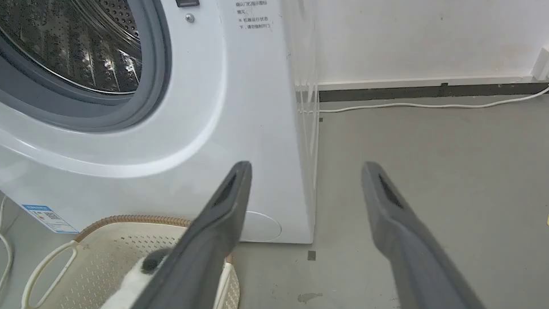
### What depth does the camera see pixel x=145, y=121 at? Reply in plain English.
16.8 in or so.

### How far is pixel x=153, y=34 located from pixel x=336, y=263? Reply in plain English.
Approximately 19.6 in.

### Pixel x=336, y=263 vs pixel x=239, y=112: is the first one farther from the camera? (yes/no)
Yes.

